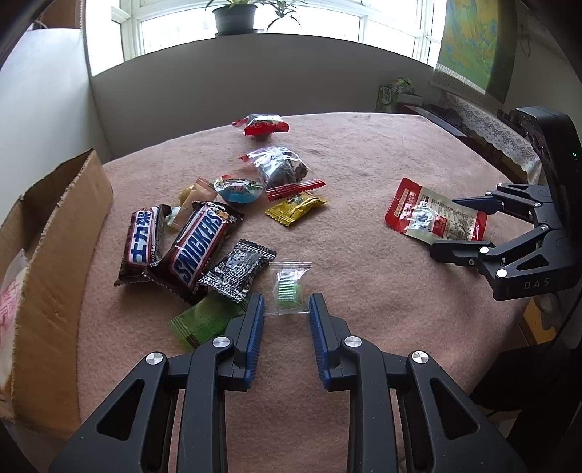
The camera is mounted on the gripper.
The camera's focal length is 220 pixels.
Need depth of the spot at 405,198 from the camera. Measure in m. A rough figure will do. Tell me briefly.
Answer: 0.19m, roughly.
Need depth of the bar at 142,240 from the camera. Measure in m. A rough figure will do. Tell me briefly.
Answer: 0.13m, roughly.
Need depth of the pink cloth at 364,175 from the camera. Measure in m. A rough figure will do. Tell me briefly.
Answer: 0.22m, roughly.
